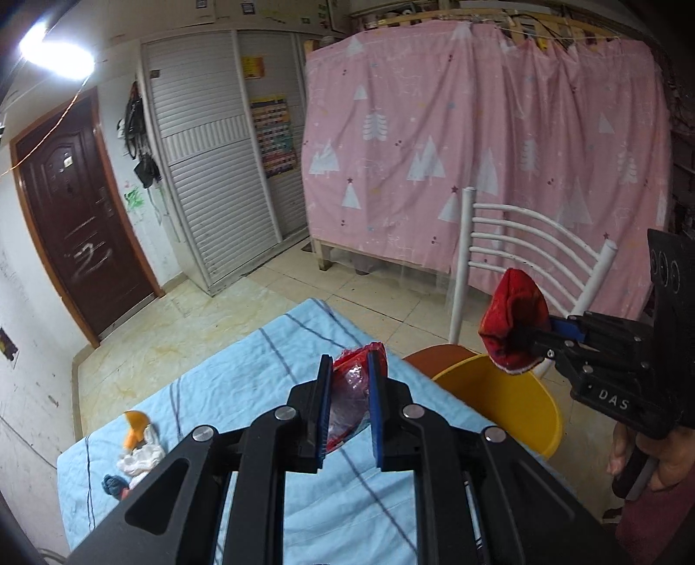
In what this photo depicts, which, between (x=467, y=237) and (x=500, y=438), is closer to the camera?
(x=500, y=438)

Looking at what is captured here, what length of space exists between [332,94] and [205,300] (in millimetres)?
1646

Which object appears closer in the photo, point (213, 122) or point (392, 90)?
point (392, 90)

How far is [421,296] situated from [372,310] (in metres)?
0.309

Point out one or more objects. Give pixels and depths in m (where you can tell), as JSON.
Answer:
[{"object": "white chair", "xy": [521, 244], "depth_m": 0.466}, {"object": "orange scrap", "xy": [136, 428]}, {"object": "yellow basin", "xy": [513, 400], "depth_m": 0.396}, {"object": "red plastic wrapper", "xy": [356, 383], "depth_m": 0.113}]

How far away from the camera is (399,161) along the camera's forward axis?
118.2 centimetres

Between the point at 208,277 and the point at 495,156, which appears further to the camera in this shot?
the point at 208,277

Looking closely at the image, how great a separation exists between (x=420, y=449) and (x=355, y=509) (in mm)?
173

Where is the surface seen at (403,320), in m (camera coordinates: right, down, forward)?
(0.286, 0.130, 1.389)

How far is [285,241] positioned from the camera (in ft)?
7.233

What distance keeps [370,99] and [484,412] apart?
4.586ft

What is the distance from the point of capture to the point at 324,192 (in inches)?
58.31

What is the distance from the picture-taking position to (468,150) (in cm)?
95.0

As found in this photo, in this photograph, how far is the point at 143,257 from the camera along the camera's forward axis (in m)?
1.735

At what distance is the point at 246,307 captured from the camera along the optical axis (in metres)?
1.663

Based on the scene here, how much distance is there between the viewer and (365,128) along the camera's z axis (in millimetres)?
1178

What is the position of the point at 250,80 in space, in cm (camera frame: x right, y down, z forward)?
(-74.2, -162.8, 141.4)

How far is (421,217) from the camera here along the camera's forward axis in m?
1.224
